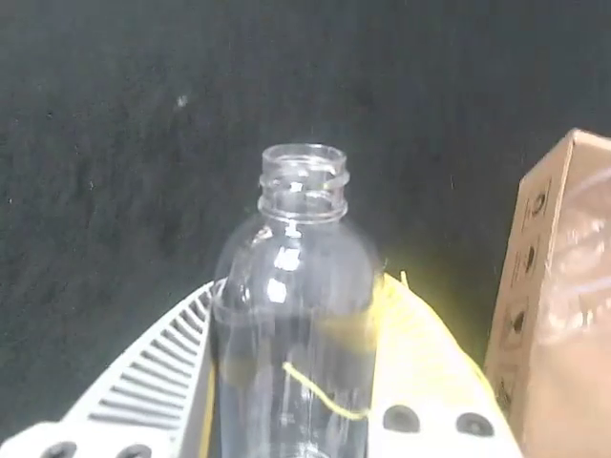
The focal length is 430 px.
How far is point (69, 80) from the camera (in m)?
0.28
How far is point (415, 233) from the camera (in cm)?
24.4
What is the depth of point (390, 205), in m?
0.25
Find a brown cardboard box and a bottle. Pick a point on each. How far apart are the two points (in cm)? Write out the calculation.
Brown cardboard box: pixel (548, 357), depth ≈ 21.3 cm
Bottle: pixel (287, 350), depth ≈ 10.0 cm
Gap across the image ≈ 13.1 cm
Depth gap = 21.3 - 10.0 = 11.3 cm
Distance = √(gap across the image² + depth gap²) = √(13.1² + 11.3²) = 17.3 cm
